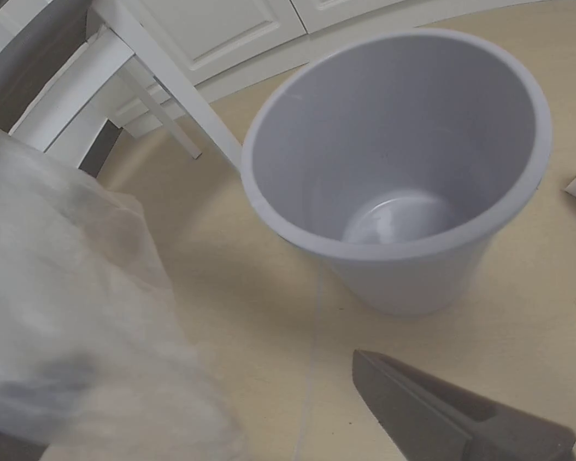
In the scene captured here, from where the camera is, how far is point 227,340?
42.3 cm

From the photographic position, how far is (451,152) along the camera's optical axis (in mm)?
301

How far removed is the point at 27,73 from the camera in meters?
0.17

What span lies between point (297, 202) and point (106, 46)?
254 mm

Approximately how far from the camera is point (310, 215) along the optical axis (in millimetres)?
321

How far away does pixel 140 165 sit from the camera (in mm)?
867

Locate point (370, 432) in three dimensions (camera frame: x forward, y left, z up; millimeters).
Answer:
(292, -105, -228)

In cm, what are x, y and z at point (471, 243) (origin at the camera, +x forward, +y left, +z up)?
(13.2, -9.0, -0.7)

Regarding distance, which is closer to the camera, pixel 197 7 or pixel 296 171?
pixel 296 171

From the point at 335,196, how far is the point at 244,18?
0.56 metres

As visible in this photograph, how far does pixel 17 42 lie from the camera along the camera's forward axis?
0.14m

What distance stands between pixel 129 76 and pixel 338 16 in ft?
1.71

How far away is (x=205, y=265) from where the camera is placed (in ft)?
1.71

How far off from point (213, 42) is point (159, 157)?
39.3cm

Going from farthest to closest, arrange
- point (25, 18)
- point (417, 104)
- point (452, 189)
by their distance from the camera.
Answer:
point (25, 18) → point (452, 189) → point (417, 104)

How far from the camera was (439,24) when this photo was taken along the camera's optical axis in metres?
0.58

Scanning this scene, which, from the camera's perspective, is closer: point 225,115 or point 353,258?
point 353,258

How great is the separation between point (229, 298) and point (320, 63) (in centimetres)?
36.7

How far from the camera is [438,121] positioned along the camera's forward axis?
28.4 cm

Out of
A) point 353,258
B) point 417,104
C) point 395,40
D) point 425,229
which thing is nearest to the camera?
point 353,258

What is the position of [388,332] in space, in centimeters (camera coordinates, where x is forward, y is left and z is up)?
(34.3, -12.7, -12.4)

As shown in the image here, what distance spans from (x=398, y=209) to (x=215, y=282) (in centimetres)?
32.2

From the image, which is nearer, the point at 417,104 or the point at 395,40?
the point at 395,40
